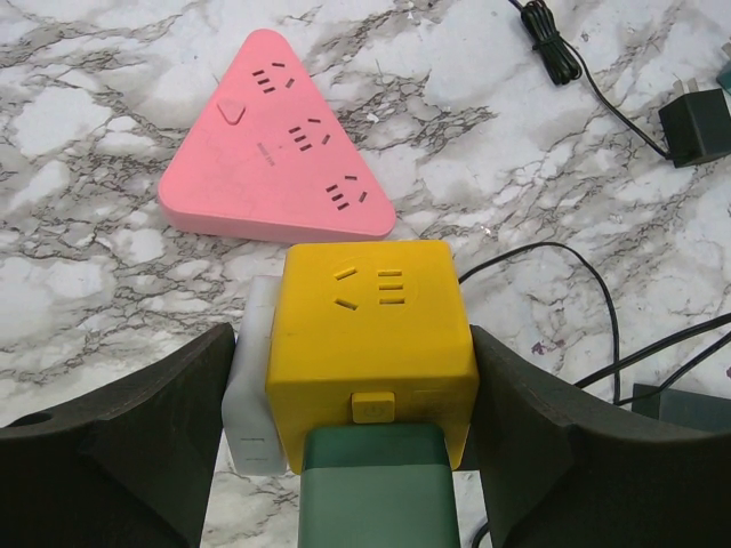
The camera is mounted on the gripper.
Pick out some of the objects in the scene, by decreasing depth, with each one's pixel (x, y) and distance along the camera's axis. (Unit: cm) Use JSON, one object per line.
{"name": "black coiled cable", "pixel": [563, 63], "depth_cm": 32.5}
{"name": "black power adapter", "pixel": [697, 125], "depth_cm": 31.9}
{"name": "pink triangular power strip", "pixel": [266, 158], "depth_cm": 25.7}
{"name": "white plastic power strip", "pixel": [252, 438], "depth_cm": 13.3}
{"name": "teal plastic object", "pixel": [364, 485], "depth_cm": 11.4}

